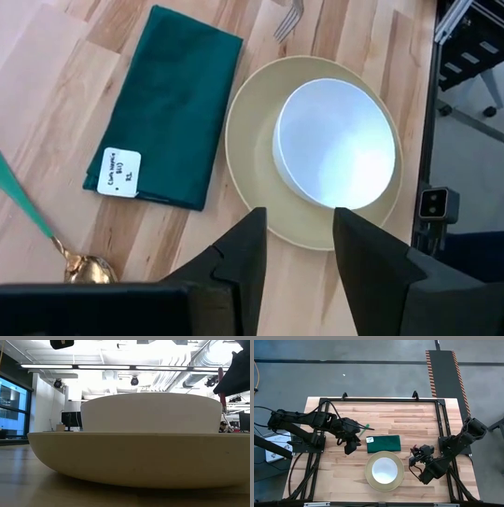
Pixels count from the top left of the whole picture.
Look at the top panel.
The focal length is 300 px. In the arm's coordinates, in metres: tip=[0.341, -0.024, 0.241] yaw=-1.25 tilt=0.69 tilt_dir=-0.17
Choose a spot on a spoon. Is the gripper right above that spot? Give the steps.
Spoon: at (18, 193)
Where the gripper would land: (207, 239)
Gap right in the picture ≈ -0.182 m
Gap up in the picture ≈ 0.042 m
Picture right, in the arm's axes = (cos(yaw), sin(yaw)) = (cos(-1.25), sin(-1.25)) = (0.315, -0.949)
Picture up, in the arm's axes = (-sin(yaw), cos(yaw)) = (0.949, 0.315)
Move = gap right × picture right + gap up × picture up = -0.182 × (0.315, -0.949) + 0.042 × (0.949, 0.315) = (-0.017, 0.186) m
New position = tip + move = (0.341, -0.024) + (-0.017, 0.186) = (0.324, 0.162) m
Length of the move = √((-0.017)² + 0.186²) = 0.187 m
Lined up (within 0.02 m)? 0.187 ≥ 0.02, so no
